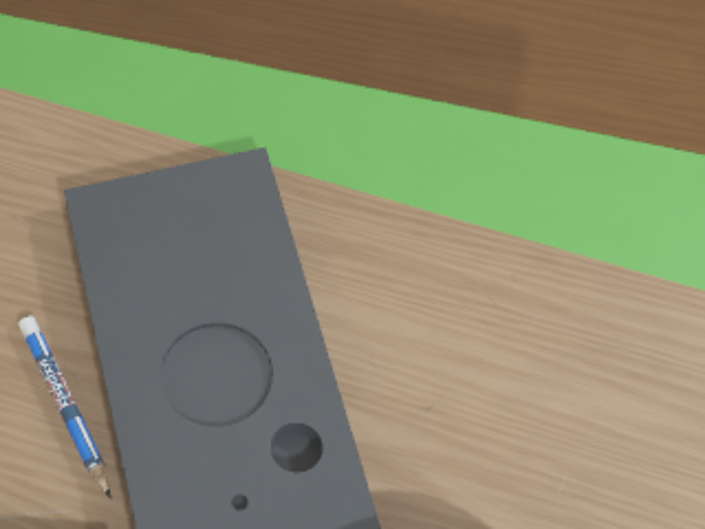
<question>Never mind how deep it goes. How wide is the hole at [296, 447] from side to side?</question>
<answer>About 0.9 inches.</answer>
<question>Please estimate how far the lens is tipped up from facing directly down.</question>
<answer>About 28°.</answer>
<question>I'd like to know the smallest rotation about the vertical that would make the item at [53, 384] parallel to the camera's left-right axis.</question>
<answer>About 61°.</answer>
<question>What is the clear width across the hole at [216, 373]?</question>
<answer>About 2.0 inches.</answer>
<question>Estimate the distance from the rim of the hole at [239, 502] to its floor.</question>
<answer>About 0.2 inches.</answer>
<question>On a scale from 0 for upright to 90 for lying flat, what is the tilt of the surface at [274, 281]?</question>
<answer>About 90°.</answer>
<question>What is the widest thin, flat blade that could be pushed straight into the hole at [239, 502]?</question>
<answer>About 0.3 inches.</answer>
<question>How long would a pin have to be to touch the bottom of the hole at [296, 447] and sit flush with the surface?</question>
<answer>About 0.5 inches.</answer>
